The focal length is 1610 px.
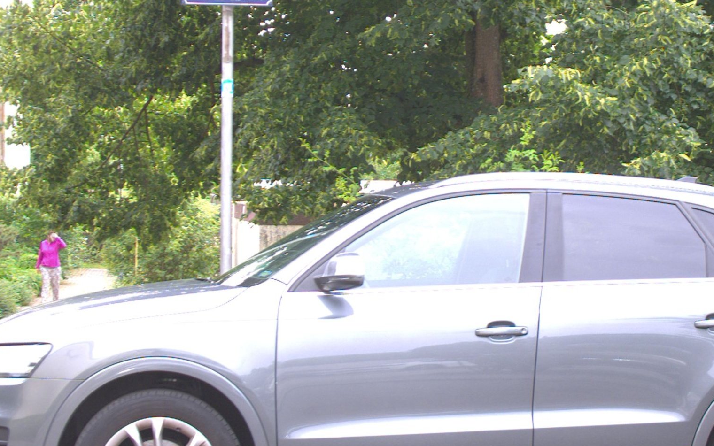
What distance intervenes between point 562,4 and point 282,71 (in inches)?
132

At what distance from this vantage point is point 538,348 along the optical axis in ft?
20.9

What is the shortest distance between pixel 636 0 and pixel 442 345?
5617mm

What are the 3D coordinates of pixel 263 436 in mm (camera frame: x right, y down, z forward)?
(-364, 828, 6299)

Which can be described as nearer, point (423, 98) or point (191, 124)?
point (423, 98)

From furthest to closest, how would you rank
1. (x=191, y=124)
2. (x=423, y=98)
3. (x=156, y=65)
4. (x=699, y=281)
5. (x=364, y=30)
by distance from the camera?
(x=191, y=124) > (x=156, y=65) > (x=423, y=98) > (x=364, y=30) > (x=699, y=281)

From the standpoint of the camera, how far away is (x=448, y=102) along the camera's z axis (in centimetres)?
1478

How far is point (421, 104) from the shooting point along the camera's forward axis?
13096 millimetres

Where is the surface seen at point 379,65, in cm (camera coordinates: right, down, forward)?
(18, -119, 1223)

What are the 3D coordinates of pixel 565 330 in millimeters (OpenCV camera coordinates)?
(836, 429, 6464)

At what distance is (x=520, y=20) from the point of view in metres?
10.1

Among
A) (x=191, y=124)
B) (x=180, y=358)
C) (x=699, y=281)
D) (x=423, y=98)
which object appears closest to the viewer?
(x=180, y=358)

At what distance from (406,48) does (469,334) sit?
14.2 ft

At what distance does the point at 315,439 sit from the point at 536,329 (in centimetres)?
98

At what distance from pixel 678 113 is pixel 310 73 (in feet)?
10.2

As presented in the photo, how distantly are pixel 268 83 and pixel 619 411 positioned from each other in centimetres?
848

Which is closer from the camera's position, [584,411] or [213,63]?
[584,411]

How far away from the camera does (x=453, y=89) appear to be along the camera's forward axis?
43.4 ft

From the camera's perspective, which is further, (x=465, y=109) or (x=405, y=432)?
(x=465, y=109)

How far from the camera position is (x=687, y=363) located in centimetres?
647

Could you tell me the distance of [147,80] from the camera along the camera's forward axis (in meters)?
14.5

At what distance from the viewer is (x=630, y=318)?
652 cm

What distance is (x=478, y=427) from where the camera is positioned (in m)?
6.43
